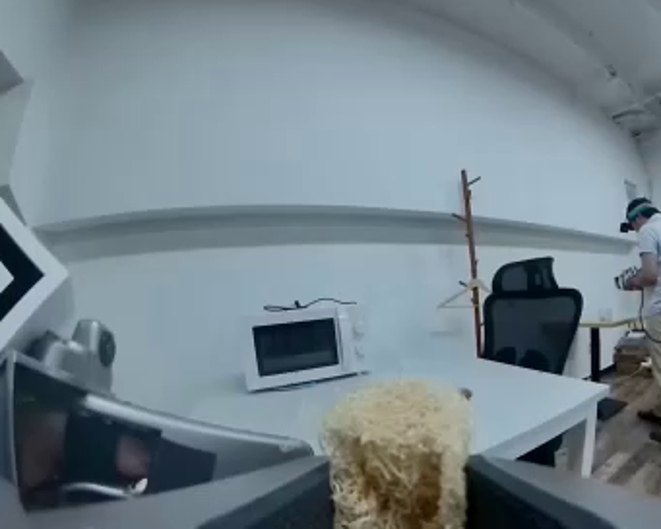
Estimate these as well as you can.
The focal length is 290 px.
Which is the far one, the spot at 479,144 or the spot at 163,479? Looks like the spot at 479,144.
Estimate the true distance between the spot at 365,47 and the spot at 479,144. Just about 0.96 meters.
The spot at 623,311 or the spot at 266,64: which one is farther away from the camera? The spot at 623,311 is further.
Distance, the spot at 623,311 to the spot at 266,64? The distance is about 3.77 meters.
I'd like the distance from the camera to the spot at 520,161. Maybe 1.84 meters.
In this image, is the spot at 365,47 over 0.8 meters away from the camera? Yes
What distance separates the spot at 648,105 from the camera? Looks like 1.98 meters.
